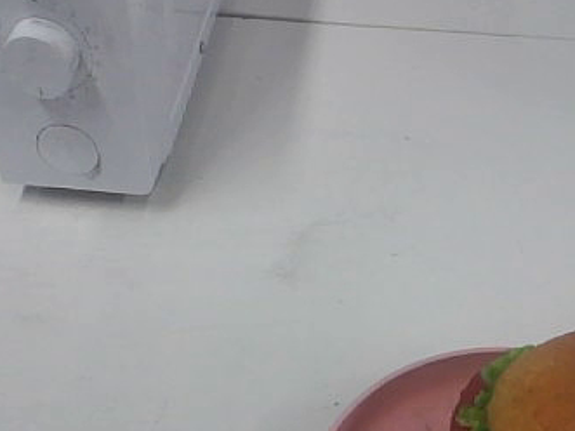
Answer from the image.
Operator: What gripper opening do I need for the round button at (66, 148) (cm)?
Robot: Approx. 3.5cm
